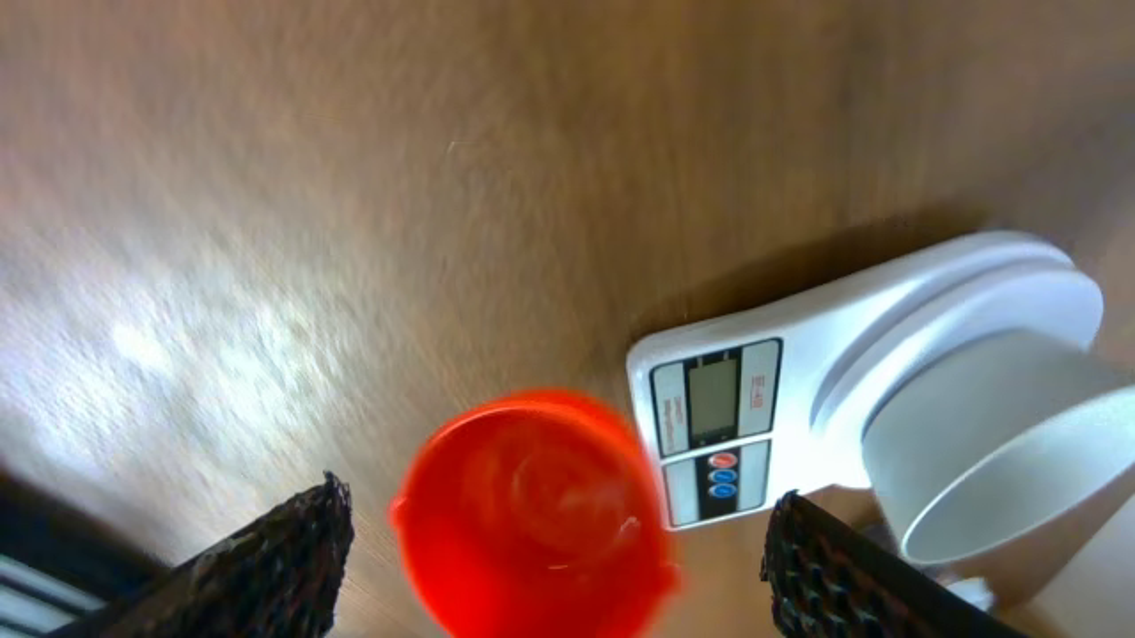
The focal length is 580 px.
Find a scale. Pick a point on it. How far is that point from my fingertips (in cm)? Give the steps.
Where the fingertips would meet: pixel (563, 523), depth ≈ 9.5 cm
Scale: pixel (767, 381), depth ≈ 24.9 cm
Forward = object depth - fingertip depth = 24.9 - 9.5 = 15.4 cm
Right of the fingertips ≈ 8.7 cm
Down from the fingertips ≈ -0.7 cm
Total distance = √(forward² + right² + down²) = √(15.4² + 8.7² + (-0.7)²) = 17.7 cm
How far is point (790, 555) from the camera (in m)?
0.09
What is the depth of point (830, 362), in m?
0.25
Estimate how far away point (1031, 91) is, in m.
0.21
